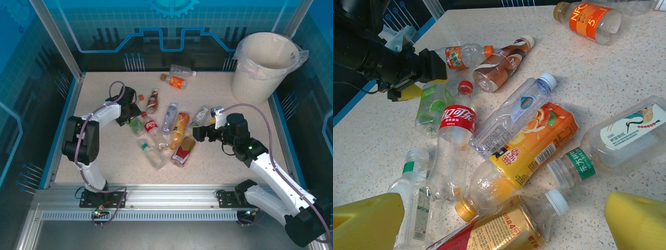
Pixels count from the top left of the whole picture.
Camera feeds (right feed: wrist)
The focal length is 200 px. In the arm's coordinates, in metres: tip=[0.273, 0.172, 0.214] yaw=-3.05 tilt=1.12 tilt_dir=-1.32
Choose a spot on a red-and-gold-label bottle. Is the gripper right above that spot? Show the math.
Red-and-gold-label bottle: at (504, 229)
Where the gripper would land: (557, 248)
Offset right in the image ~ -0.046 m
Offset up in the image ~ 0.014 m
Image right, in the arm's axes = (cos(yaw), sin(yaw)) = (cos(-3.05), sin(-3.05)) = (-0.996, -0.091)
Image up, in the arm's axes = (-sin(yaw), cos(yaw)) = (0.091, -0.996)
Move = offset right * image right + offset up * image up = -0.046 * (-0.996, -0.091) + 0.014 * (0.091, -0.996) = (0.047, -0.010) m
Target = tip + move = (0.273, 0.172) + (0.047, -0.010) = (0.320, 0.162) m
Length of the move = sqrt(0.047**2 + (-0.010)**2) = 0.048 m
Lined up (within 0.02 m)? 0.048 >= 0.02, so no
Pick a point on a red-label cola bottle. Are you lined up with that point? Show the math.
Red-label cola bottle: at (454, 141)
Where the gripper would land: (557, 248)
Offset right in the image ~ -0.136 m
Offset up in the image ~ 0.154 m
Image right, in the arm's axes = (cos(yaw), sin(yaw)) = (cos(-3.05), sin(-3.05)) = (-0.996, -0.091)
Image up, in the arm's axes = (-sin(yaw), cos(yaw)) = (0.091, -0.996)
Move = offset right * image right + offset up * image up = -0.136 * (-0.996, -0.091) + 0.154 * (0.091, -0.996) = (0.149, -0.141) m
Target = tip + move = (0.273, 0.172) + (0.149, -0.141) = (0.422, 0.031) m
Length of the move = sqrt(0.149**2 + (-0.141)**2) = 0.205 m
Lined up (within 0.02 m)? 0.205 >= 0.02, so no
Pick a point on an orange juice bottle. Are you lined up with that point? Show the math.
Orange juice bottle: at (533, 143)
Where the gripper would land: (557, 248)
Offset right in the image ~ -0.005 m
Offset up in the image ~ 0.116 m
Image right, in the arm's axes = (cos(yaw), sin(yaw)) = (cos(-3.05), sin(-3.05)) = (-0.996, -0.091)
Image up, in the arm's axes = (-sin(yaw), cos(yaw)) = (0.091, -0.996)
Move = offset right * image right + offset up * image up = -0.005 * (-0.996, -0.091) + 0.116 * (0.091, -0.996) = (0.016, -0.115) m
Target = tip + move = (0.273, 0.172) + (0.016, -0.115) = (0.289, 0.057) m
Length of the move = sqrt(0.016**2 + (-0.115)**2) = 0.116 m
Lined up (within 0.02 m)? 0.116 >= 0.02, so no
